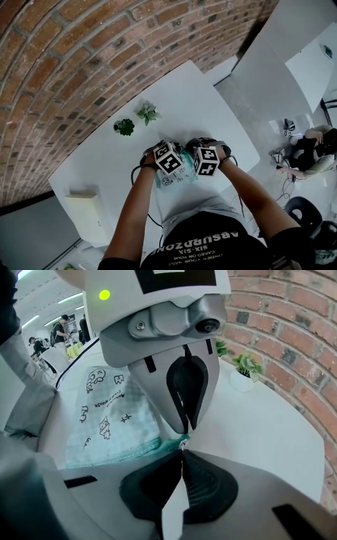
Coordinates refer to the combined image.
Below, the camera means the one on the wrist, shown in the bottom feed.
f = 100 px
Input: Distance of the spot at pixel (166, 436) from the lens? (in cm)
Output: 13.0
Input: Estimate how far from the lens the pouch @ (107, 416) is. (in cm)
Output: 11.9
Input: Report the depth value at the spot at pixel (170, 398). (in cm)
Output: 11.0
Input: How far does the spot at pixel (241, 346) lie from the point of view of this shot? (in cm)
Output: 24.1
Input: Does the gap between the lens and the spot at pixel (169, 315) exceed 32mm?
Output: yes
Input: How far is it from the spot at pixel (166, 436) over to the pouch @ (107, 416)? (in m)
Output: 0.083
